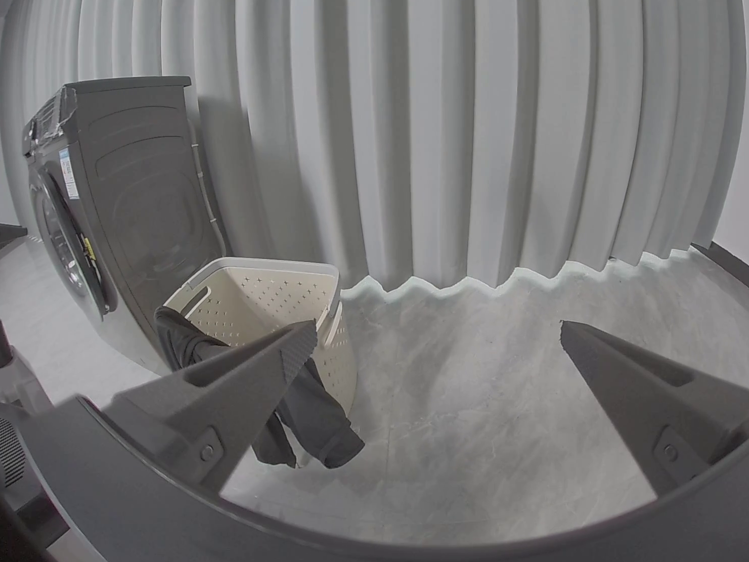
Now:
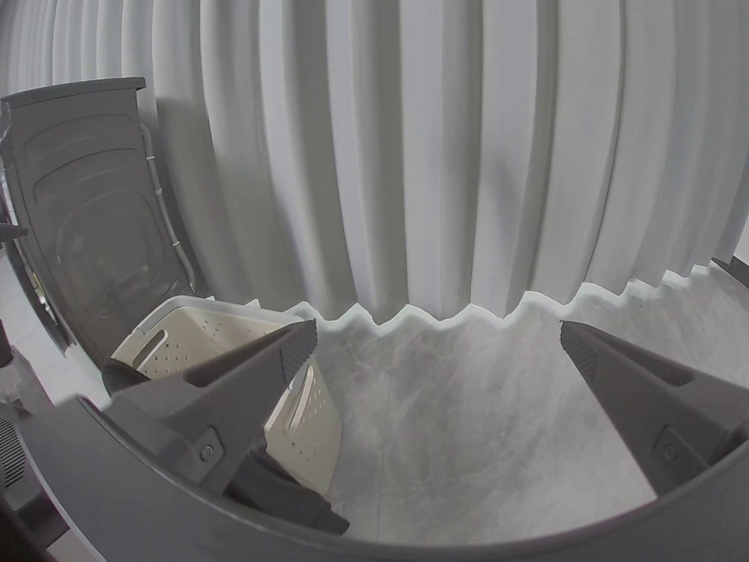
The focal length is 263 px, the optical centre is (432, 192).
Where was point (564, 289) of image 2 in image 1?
[548, 264]
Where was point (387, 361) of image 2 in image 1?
[395, 322]
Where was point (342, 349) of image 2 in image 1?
[356, 313]
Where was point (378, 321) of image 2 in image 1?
[387, 289]
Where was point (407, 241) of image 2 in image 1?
[413, 219]
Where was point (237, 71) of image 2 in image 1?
[273, 75]
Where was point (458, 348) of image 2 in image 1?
[456, 311]
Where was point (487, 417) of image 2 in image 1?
[481, 365]
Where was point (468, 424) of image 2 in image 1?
[464, 370]
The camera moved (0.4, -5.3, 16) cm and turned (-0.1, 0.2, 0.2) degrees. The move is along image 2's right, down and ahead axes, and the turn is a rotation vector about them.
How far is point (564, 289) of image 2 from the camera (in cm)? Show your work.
Match in image 1: (548, 264)
Lens distortion: too large to triangulate
Depth ≈ 83.1 cm
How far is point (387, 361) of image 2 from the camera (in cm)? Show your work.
Match in image 1: (395, 322)
Lens distortion: too large to triangulate
Depth ≈ 69.1 cm
